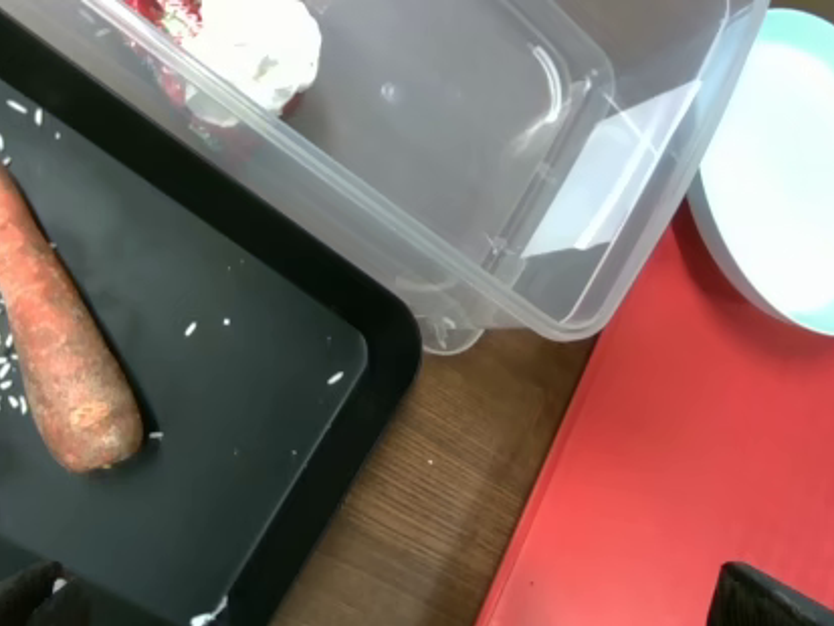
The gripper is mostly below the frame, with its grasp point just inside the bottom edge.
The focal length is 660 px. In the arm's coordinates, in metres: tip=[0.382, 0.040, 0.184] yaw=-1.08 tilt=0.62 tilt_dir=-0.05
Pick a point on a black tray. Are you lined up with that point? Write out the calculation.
Black tray: at (186, 528)
Where the gripper would land if lowered straight down: (234, 470)
Gap right in the picture ≈ -0.019 m
Gap up in the picture ≈ -0.024 m
Picture right, in the arm's axes = (cos(yaw), sin(yaw)) = (cos(-1.08), sin(-1.08)) = (0.471, -0.882)
Picture up, in the arm's axes = (-sin(yaw), cos(yaw)) = (0.882, 0.471)
Move = gap right · picture right + gap up · picture up = -0.019 · (0.471, -0.882) + (-0.024) · (0.882, 0.471) = (-0.030, 0.005) m
Target = tip + move = (0.382, 0.040) + (-0.030, 0.005) = (0.352, 0.045) m
Length of the move = √((-0.030)² + 0.005²) = 0.030 m
Lined up (within 0.02 m)? 0.030 ≥ 0.02, so no
